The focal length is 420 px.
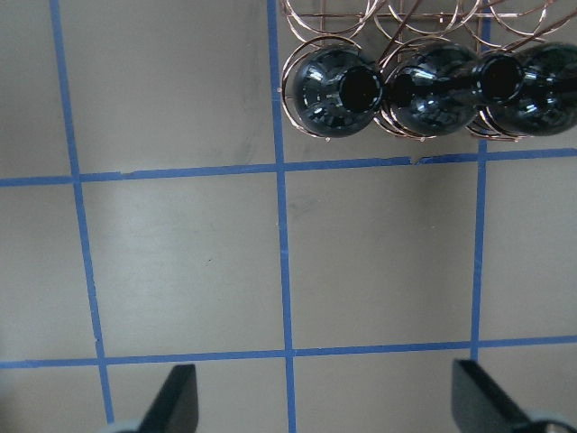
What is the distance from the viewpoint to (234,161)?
1.634 feet

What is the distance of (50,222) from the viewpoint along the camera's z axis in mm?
514

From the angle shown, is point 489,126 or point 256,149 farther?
point 256,149

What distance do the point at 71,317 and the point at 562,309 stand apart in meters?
0.626

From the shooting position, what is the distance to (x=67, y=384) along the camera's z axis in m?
0.556

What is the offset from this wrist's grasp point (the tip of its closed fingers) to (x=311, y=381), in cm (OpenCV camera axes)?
(1.6, 15.9, 39.1)

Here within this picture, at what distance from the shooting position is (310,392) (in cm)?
55.5

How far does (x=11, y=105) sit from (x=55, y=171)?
9.0 cm

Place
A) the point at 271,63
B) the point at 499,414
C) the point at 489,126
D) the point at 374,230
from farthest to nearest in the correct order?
the point at 374,230, the point at 271,63, the point at 489,126, the point at 499,414

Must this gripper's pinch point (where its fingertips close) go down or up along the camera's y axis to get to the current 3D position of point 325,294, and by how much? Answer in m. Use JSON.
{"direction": "down", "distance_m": 0.041}

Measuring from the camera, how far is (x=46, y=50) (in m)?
0.476

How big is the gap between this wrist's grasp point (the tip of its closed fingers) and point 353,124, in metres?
0.219

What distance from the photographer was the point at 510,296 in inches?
20.73

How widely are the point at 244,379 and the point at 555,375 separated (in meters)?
0.408

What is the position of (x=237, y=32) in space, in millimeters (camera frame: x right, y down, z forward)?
(-59, -207, 470)

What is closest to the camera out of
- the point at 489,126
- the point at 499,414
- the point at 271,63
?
the point at 499,414

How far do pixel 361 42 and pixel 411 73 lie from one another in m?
0.170

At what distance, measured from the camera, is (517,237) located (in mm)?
512

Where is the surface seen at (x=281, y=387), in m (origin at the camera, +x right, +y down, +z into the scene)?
(-0.011, 0.226, 0.554)

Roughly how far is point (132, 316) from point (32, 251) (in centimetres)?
14.7

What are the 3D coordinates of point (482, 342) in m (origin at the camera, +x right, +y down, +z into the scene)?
(0.247, 0.162, 0.539)

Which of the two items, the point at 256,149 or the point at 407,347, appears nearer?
the point at 256,149

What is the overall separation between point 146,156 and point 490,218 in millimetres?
420

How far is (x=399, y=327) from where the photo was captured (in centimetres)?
53.6

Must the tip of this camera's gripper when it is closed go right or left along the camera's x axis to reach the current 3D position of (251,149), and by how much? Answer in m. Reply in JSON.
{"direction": "left", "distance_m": 0.058}

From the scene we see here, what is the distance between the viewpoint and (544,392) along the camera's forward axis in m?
0.551

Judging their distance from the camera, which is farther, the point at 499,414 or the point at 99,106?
the point at 99,106
